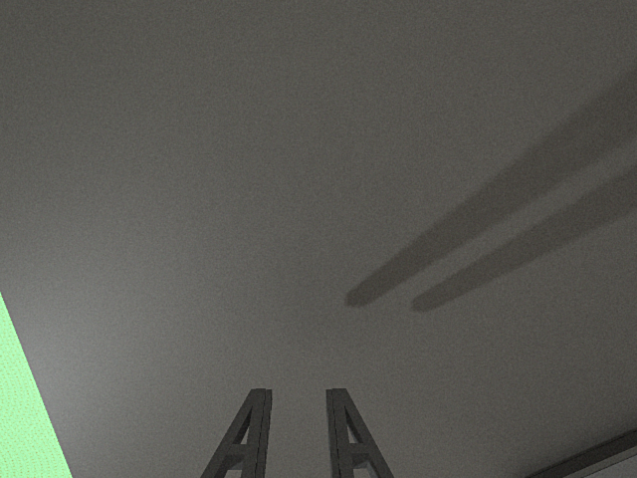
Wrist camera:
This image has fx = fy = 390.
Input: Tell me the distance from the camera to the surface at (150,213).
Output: About 5.1 in.
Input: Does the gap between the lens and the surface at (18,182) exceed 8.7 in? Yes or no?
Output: No.
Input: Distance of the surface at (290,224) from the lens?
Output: About 5.2 in.
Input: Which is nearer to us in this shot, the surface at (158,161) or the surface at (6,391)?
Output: The surface at (158,161).
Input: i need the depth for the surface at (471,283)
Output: About 5.4 in.
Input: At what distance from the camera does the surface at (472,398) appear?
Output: About 6.0 in.
